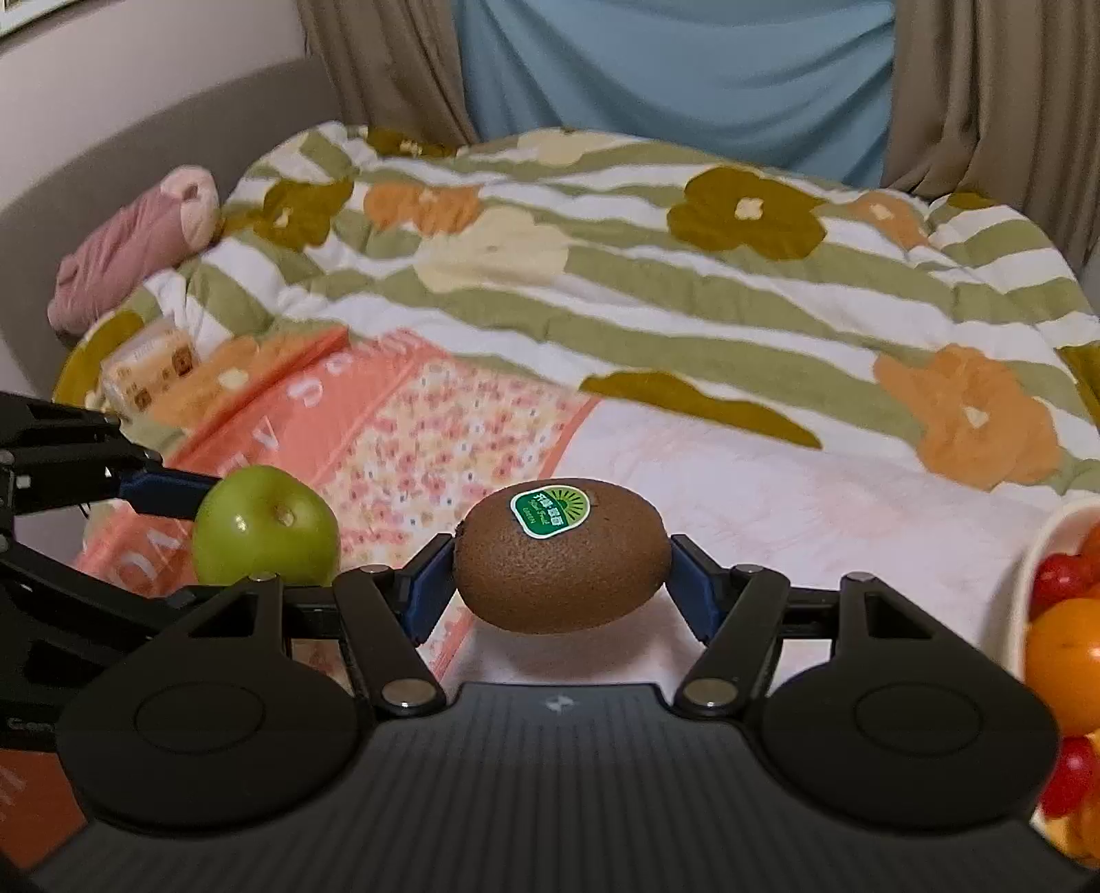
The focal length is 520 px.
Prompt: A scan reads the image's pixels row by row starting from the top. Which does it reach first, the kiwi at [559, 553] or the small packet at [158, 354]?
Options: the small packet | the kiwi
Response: the small packet

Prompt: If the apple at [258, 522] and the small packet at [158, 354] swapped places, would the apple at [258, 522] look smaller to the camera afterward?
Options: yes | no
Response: yes

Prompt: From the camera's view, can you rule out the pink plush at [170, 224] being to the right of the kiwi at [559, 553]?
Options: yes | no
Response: yes

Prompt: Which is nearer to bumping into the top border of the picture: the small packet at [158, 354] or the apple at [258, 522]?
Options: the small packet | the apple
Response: the small packet

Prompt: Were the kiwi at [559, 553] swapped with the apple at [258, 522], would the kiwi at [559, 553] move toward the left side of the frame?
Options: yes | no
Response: yes

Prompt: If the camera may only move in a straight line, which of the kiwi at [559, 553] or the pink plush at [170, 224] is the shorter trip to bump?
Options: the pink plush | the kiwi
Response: the kiwi

